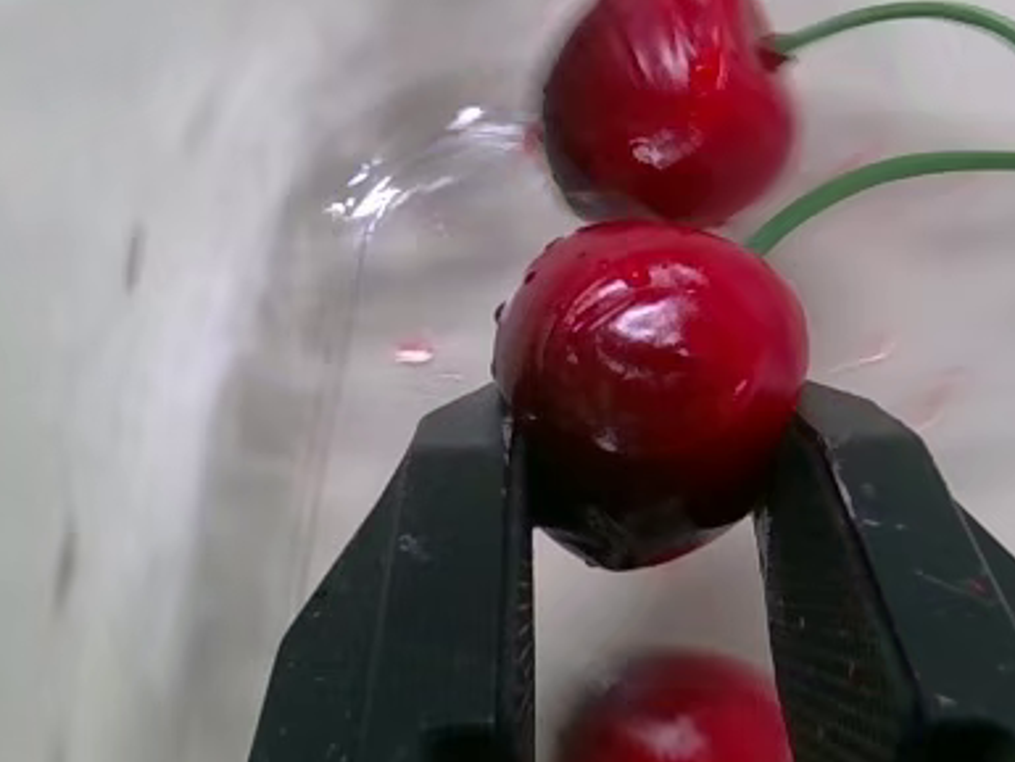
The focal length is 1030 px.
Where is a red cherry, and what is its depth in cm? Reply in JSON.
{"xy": [668, 122], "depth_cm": 11.4}
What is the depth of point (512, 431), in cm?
8.4
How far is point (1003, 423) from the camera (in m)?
0.141
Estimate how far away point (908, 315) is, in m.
0.143
